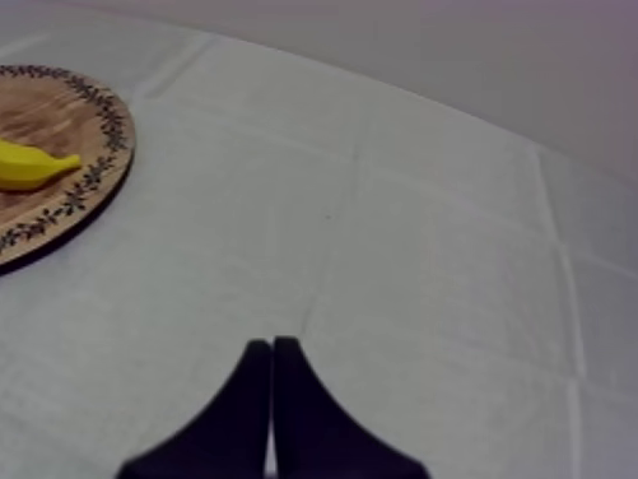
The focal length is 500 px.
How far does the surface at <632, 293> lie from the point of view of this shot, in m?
0.445
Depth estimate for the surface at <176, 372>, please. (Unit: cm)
27.3
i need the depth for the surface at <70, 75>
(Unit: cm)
44.3
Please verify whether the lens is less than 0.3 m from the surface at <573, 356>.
no
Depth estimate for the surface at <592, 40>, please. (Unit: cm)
53.4
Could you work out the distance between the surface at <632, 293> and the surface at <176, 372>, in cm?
44.8
